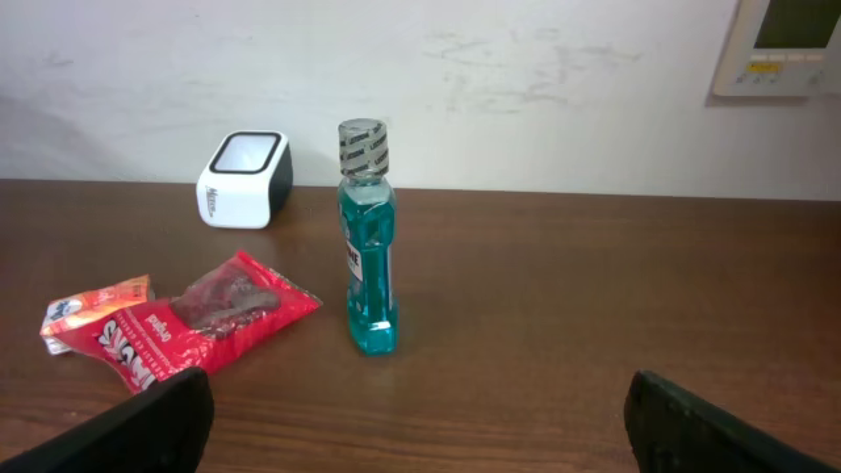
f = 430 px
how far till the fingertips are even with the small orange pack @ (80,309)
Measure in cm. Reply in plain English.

To be level with the small orange pack @ (80,309), the gripper must still advance 21.2 centimetres.

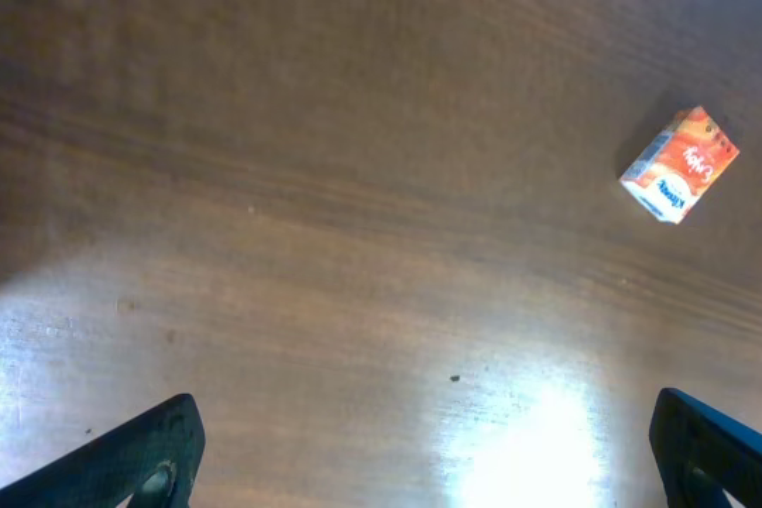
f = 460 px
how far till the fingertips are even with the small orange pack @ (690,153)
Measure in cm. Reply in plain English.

To be level with the small orange pack @ (690,153), the gripper must still advance 27.4 centimetres.

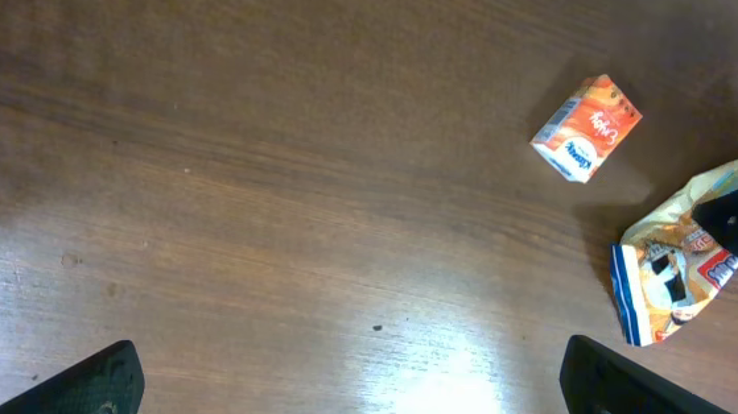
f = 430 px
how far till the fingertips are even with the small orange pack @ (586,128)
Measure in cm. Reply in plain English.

To be level with the small orange pack @ (586,128), the gripper must still advance 27.0 centimetres.

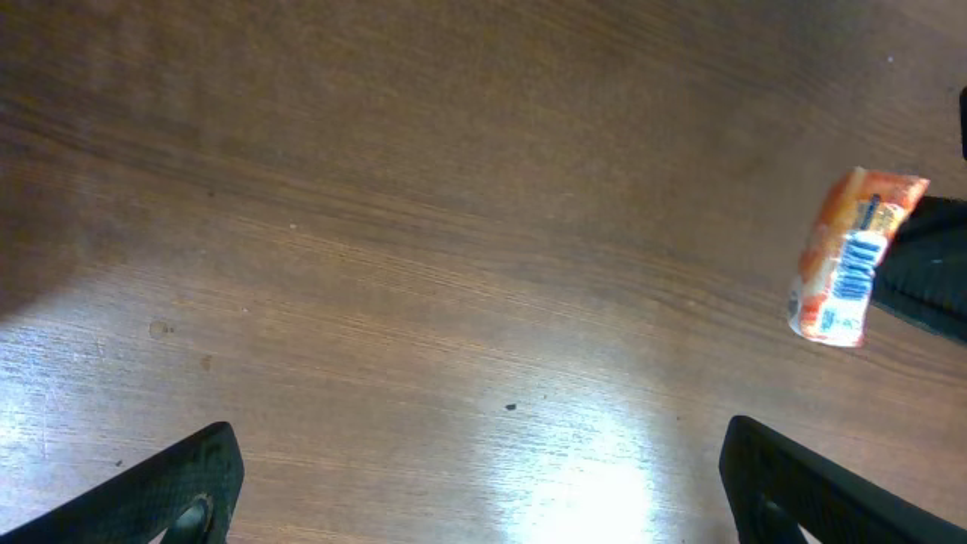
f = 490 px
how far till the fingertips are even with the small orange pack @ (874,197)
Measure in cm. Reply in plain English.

To be level with the small orange pack @ (874,197), the gripper must still advance 12.2 centimetres.

